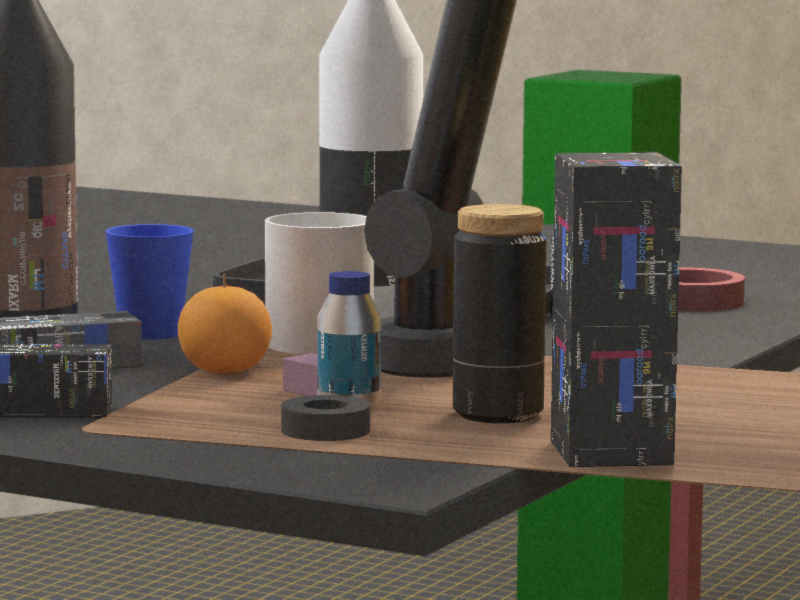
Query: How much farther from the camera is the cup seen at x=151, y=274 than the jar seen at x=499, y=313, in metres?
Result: 0.31 m
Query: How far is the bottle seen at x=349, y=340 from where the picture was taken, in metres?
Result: 1.84 m
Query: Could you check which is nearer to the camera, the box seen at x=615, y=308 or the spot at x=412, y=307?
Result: The box seen at x=615, y=308
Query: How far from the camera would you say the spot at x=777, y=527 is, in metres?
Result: 4.86 m
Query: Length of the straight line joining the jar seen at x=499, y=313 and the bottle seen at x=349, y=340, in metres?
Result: 0.11 m
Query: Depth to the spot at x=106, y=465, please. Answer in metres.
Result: 1.70 m
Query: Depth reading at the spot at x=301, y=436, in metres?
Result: 1.77 m
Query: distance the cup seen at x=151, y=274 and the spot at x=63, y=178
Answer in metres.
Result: 0.12 m
